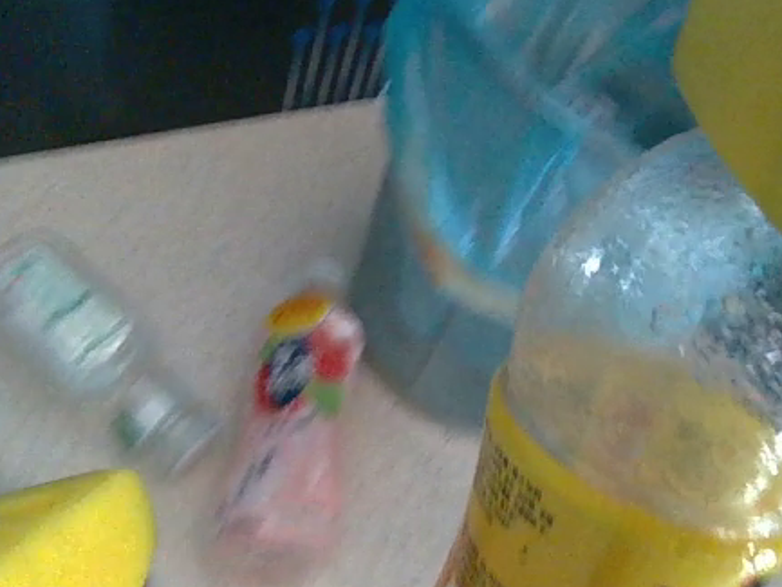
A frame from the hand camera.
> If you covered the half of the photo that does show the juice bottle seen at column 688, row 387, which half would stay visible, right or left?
left
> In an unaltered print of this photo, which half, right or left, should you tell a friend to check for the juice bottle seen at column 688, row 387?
right
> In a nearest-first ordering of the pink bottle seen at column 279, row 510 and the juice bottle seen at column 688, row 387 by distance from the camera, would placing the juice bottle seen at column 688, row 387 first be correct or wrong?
correct
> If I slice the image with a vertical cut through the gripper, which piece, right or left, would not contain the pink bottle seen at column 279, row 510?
right
